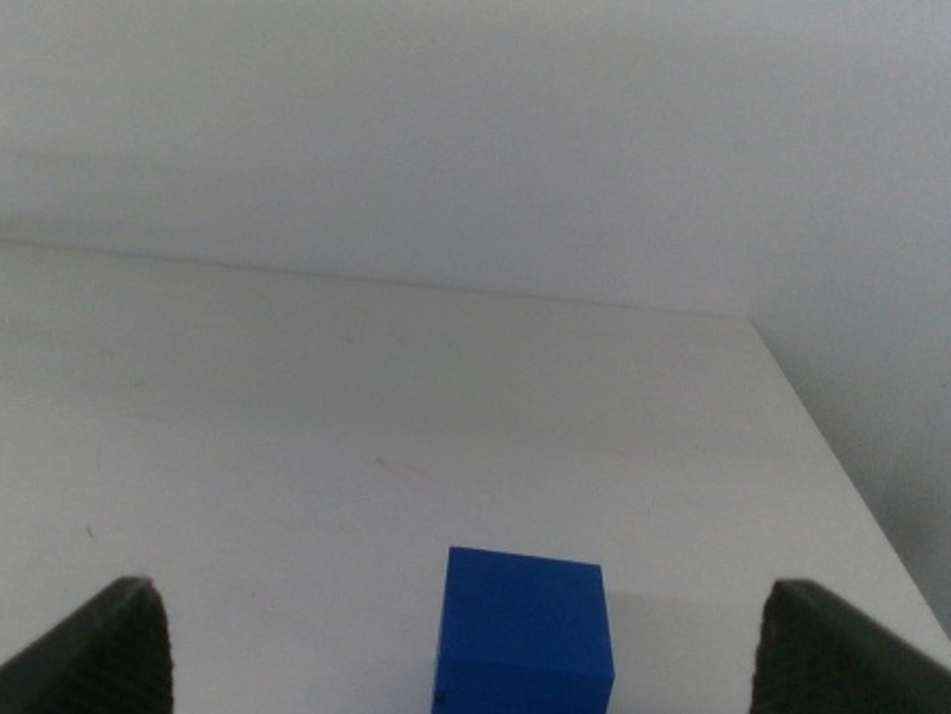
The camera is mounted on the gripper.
Input: In the wrist camera image, what side-to-side and up-down translation aligns the tool tip with the blue cube at 524,655 (cm)? A rough figure will do.
Output: 2 right, 9 down
Input: How far ahead of the fingertips is the blue cube at 524,655, measured along the gripper's pointing direction (cm)? A rough figure will do. Digits only.
Output: 12
